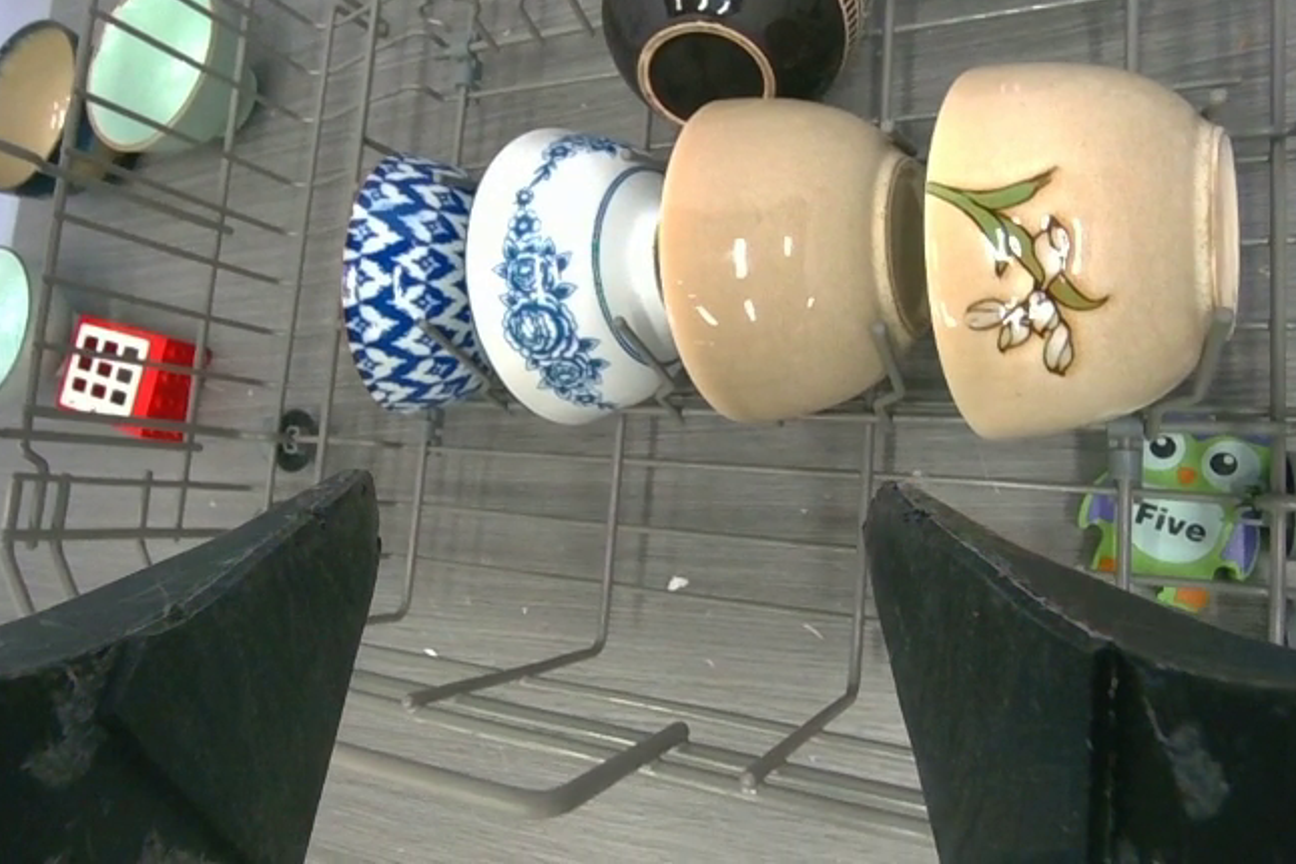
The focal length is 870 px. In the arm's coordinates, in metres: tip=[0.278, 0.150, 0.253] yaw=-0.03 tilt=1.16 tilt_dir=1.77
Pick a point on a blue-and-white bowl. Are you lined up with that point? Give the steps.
Blue-and-white bowl: at (402, 257)
Spot straight below the gripper: (889, 556)
Offset right in the picture ≈ -0.152 m
Offset up in the picture ≈ 0.111 m
Picture right, in the arm's axes = (cos(yaw), sin(yaw)) = (cos(-0.03), sin(-0.03)) = (1.000, -0.030)
Picture up, in the arm's axes = (-sin(yaw), cos(yaw)) = (0.030, 1.000)
Move = offset right × picture right + offset up × picture up = -0.152 × (1.000, -0.030) + 0.111 × (0.030, 1.000) = (-0.149, 0.116) m
Target = tip + move = (0.278, 0.150) + (-0.149, 0.116) = (0.129, 0.266) m
Distance to move = √((-0.149)² + 0.116²) = 0.189 m
Lined up (within 0.02 m)? 0.189 ≥ 0.02, so no
